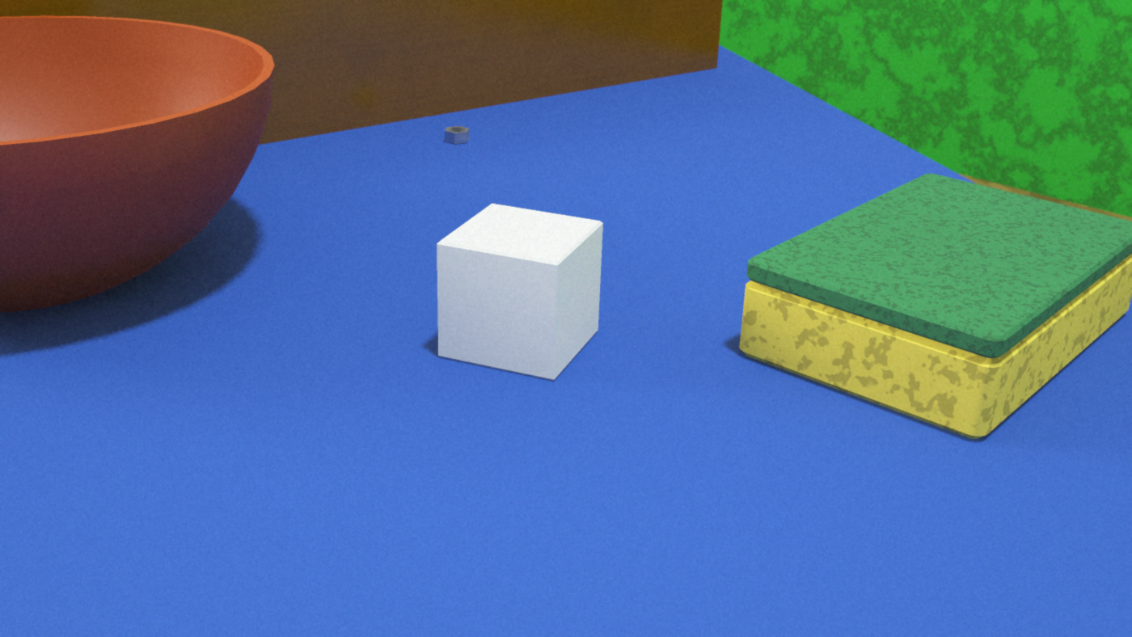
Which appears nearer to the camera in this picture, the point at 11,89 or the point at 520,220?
the point at 520,220

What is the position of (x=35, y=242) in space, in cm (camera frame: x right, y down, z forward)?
(-13.6, -1.9, 31.4)

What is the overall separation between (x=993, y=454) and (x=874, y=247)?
0.071 meters

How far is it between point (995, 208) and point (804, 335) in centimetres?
9.4

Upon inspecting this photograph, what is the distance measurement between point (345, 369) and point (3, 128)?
0.615 ft

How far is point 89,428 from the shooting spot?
0.973ft

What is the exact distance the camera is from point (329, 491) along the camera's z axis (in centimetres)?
27.5

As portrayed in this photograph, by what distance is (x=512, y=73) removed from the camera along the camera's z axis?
58.0 cm

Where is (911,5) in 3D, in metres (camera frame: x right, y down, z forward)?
(1.008, -0.914, 3.568)

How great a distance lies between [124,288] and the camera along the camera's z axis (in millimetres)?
372

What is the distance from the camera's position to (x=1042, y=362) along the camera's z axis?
12.66 inches

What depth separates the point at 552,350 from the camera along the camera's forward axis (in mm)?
322

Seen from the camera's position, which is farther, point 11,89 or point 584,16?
point 584,16

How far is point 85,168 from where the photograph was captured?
0.307 meters

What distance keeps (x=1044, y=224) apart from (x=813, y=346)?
0.093 metres

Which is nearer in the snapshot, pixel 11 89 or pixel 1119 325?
pixel 1119 325

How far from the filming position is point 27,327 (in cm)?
34.6
